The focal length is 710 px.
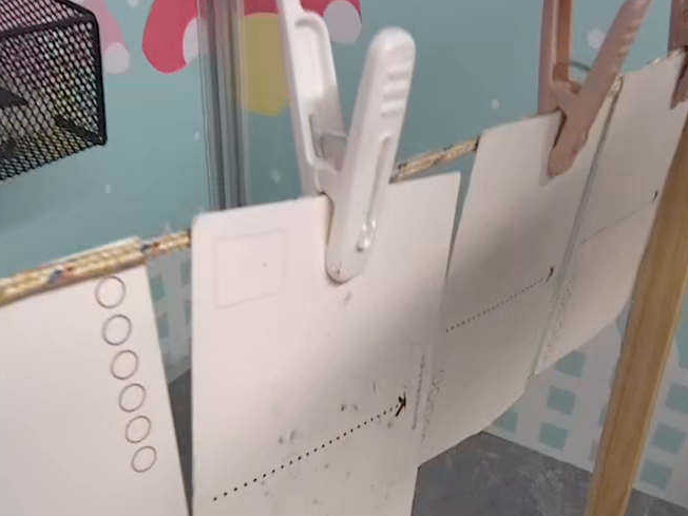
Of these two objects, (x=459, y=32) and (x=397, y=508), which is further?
(x=459, y=32)

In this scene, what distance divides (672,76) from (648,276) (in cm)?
12.3

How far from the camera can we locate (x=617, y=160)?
1.032 feet

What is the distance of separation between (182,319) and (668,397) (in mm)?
675

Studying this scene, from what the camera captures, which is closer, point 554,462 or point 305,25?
point 305,25

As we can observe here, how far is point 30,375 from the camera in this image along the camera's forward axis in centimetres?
12.8

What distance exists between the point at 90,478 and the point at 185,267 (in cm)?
5.0

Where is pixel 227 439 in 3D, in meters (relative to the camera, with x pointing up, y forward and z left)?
(-0.043, 0.172, 0.028)

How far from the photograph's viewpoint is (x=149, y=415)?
0.499 feet

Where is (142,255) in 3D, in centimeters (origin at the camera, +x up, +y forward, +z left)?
(-0.1, 14.0, 3.8)

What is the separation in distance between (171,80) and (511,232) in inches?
25.20

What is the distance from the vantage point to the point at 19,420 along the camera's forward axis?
12.9 cm

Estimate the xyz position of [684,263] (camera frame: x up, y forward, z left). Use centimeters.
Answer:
(-0.5, 39.3, -19.3)

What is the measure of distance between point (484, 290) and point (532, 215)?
0.107ft

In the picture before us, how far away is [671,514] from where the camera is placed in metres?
0.677

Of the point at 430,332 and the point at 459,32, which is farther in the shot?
the point at 459,32

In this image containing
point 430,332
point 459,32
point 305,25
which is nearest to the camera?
point 305,25

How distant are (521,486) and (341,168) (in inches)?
24.07

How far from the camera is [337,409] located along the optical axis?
0.206m

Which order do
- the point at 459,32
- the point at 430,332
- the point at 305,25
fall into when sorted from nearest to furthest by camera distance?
the point at 305,25
the point at 430,332
the point at 459,32

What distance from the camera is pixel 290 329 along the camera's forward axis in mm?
181

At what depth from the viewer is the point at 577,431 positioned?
77.8 cm

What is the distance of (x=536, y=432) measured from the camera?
803 millimetres
